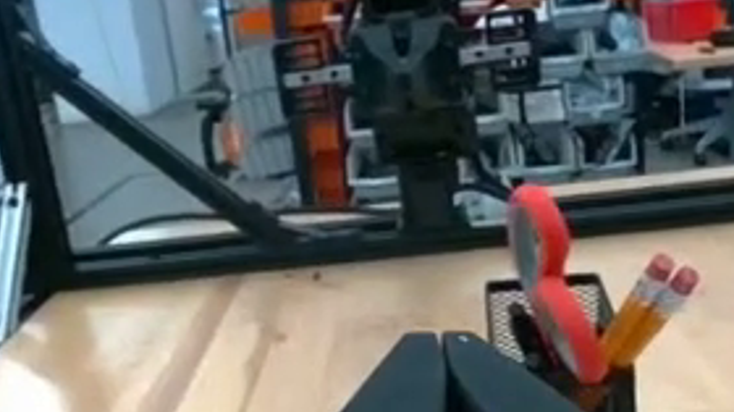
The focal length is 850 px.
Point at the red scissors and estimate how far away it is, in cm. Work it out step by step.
Pixel: (538, 229)
Endpoints: (523, 184), (579, 378)
Size in pixels = sqrt((579 - 523)^2 + (378 - 184)^2) = 202 px
True size: about 7.1 cm
Distance = focal length * true size / size in pixels = 850 * 7.1 / 202 = 29.9 cm
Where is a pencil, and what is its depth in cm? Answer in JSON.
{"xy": [659, 268], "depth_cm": 26.4}
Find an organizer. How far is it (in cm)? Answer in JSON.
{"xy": [619, 400], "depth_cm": 30.7}
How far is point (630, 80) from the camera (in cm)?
215.8
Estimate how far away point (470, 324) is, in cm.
59.6
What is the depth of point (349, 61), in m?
0.599
